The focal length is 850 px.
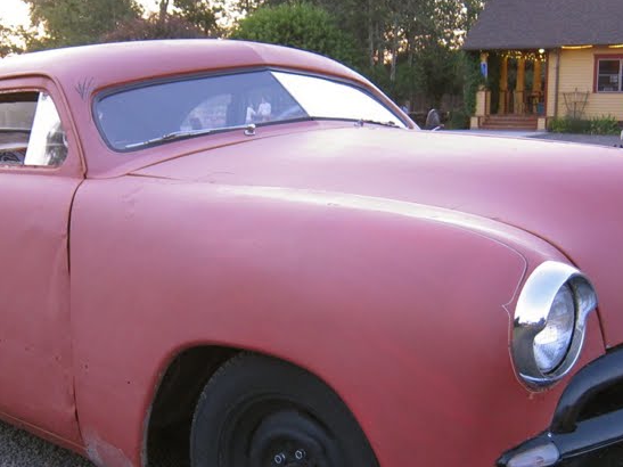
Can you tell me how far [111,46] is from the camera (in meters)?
3.24

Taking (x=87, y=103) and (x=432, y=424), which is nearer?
(x=432, y=424)

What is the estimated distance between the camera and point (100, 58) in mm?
3053

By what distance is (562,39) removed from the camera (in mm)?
25774

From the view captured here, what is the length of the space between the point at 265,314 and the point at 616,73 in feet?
84.6

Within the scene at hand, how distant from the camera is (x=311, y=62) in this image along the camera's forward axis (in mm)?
3767

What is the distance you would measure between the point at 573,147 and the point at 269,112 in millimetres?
1137

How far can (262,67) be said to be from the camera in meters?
3.44

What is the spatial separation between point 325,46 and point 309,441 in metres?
24.4

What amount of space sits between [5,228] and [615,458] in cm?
200

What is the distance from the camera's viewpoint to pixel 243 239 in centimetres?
215

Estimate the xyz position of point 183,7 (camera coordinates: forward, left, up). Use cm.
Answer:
(3952, 596, 1052)

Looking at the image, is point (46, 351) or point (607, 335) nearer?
point (607, 335)

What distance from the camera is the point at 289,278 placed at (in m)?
2.02

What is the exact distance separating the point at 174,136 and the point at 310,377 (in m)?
1.24

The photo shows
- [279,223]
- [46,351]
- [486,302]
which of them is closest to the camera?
[486,302]

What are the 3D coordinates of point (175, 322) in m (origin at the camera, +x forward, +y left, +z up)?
(2.26, 0.36, -0.24)

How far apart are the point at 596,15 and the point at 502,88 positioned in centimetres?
367

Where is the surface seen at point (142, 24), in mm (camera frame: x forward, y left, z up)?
(17568, 3505, 4335)

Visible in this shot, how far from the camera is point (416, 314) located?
1.81 meters

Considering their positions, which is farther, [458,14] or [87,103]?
[458,14]

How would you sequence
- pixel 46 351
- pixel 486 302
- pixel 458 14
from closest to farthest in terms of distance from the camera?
pixel 486 302
pixel 46 351
pixel 458 14

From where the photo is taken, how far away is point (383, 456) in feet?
6.19
